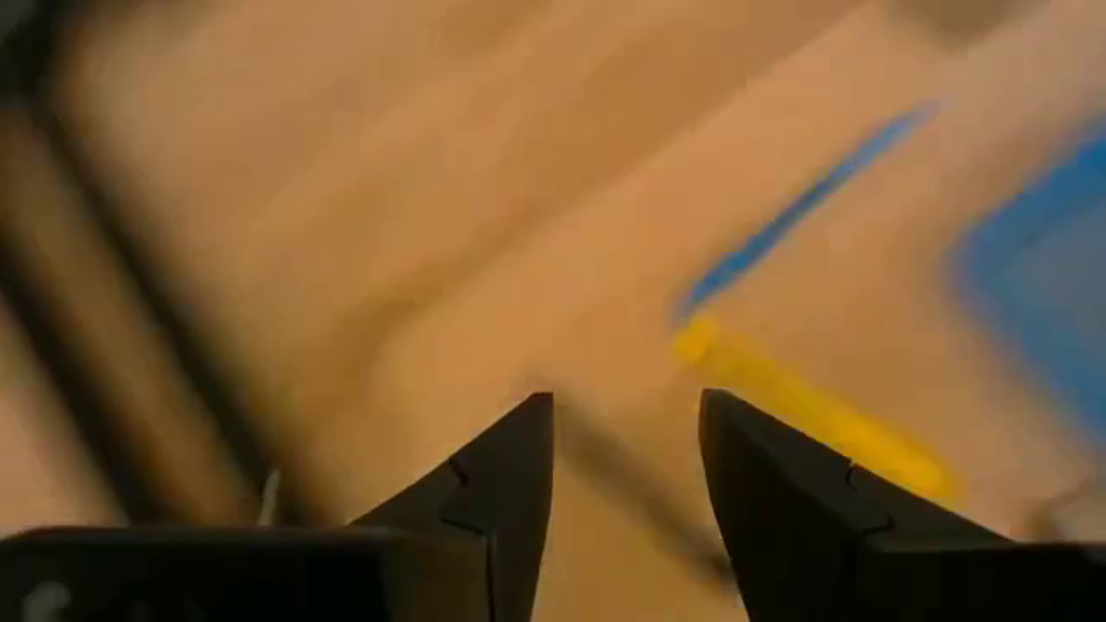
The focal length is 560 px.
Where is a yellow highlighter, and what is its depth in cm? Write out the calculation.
Position in the image: (813, 412)
Edges: (681, 332), (951, 494)
Apparent span = sqrt((951 - 681)**2 + (494 - 332)**2) = 315 px
Real span ~ 13.8 cm
Depth = focal length * real span / apparent span = 560 * 13.8 / 315 = 24.5 cm
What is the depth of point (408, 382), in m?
0.258
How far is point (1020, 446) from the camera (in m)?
0.245
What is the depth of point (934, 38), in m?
0.261
